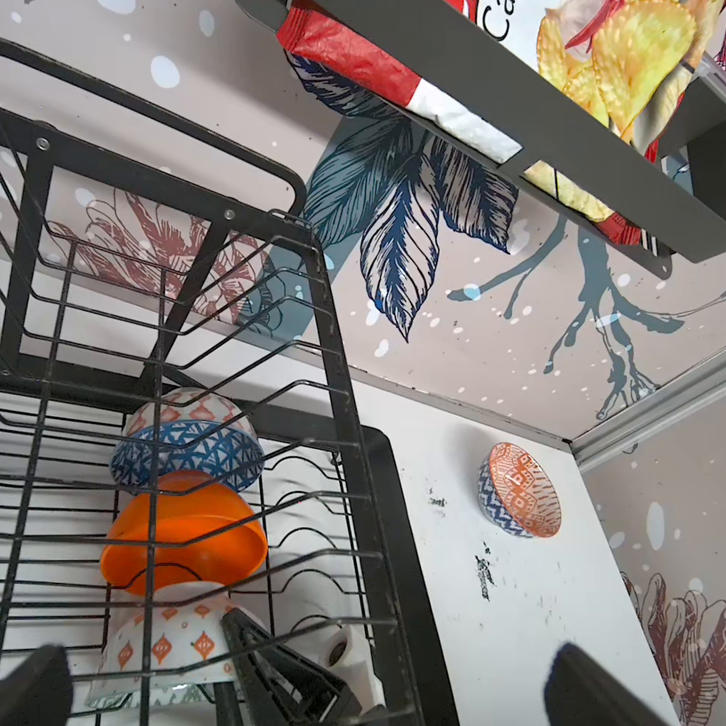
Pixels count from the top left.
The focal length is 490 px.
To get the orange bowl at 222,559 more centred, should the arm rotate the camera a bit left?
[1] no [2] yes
2

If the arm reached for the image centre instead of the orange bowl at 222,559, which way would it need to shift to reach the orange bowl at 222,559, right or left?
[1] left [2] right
1

